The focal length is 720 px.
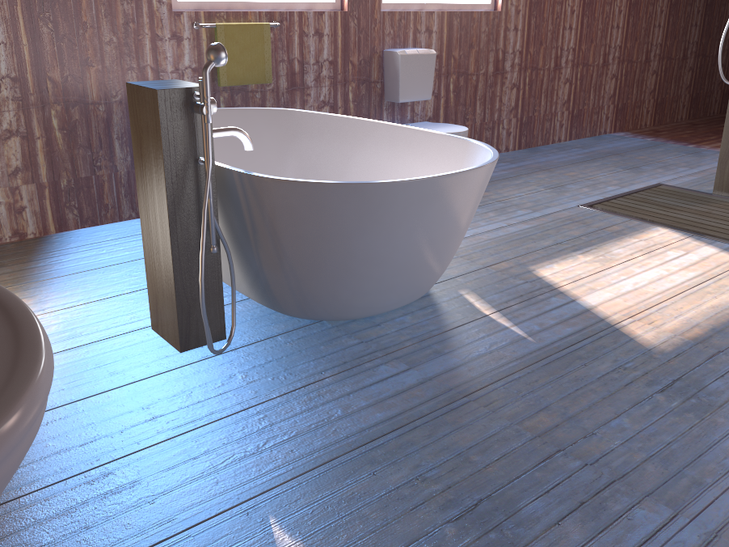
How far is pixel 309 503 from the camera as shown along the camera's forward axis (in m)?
1.88

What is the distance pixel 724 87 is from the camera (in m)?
8.42

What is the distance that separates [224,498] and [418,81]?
3.87 m

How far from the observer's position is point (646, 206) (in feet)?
15.0

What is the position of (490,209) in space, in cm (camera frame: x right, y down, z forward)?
(80, -41, 452)

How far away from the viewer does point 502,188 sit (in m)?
5.01

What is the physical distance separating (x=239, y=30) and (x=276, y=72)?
41 cm

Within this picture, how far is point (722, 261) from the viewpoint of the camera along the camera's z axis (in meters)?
3.63

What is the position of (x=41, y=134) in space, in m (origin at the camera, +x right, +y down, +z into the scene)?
(-1.72, -0.74, 3.82)

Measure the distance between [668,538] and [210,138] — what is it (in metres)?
1.79

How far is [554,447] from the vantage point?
212 cm

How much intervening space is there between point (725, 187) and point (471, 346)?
3.06m

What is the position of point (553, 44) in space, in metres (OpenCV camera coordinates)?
(1.65, -2.01, 6.23)

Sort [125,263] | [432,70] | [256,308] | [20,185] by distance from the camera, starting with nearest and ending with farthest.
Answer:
[256,308] < [125,263] < [20,185] < [432,70]

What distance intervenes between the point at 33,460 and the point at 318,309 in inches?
45.0

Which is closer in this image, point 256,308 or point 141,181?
point 141,181

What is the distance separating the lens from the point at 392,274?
273 cm

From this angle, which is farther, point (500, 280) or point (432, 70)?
point (432, 70)

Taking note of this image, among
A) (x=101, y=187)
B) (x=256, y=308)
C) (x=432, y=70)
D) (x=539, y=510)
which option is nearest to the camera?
(x=539, y=510)

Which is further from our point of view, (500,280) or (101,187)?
(101,187)

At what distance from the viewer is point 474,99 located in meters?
5.80

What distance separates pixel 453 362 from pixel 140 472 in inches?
45.2

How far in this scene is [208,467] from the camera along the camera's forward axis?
2.02 meters
